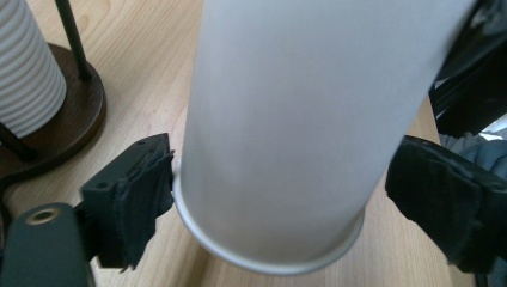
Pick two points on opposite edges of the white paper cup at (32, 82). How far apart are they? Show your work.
Real span ~ 6.1 cm
Opposite edges: (32, 17), (32, 130)
Span in pixels = 130 - 17 = 113 px
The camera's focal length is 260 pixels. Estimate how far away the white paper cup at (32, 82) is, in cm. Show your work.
Distance = focal length * real span / span in pixels = 260 * 6.1 / 113 = 14.0 cm
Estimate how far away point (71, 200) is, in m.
0.147
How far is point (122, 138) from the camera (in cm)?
17.5
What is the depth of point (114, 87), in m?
0.194
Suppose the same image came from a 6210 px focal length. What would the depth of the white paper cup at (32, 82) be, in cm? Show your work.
Distance = focal length * real span / span in pixels = 6210 * 6.1 / 113 = 335.2 cm
